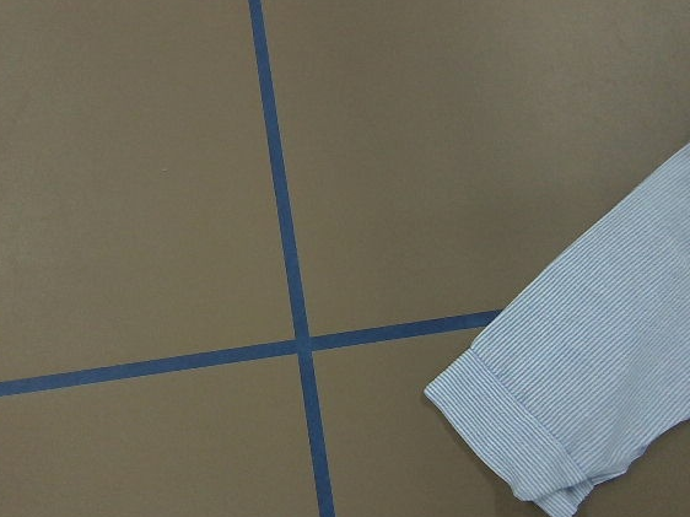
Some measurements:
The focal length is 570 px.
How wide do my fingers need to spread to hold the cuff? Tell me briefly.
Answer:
Somewhere near 4.3 centimeters.
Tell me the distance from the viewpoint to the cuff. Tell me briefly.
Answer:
The depth is 36.9 centimeters.
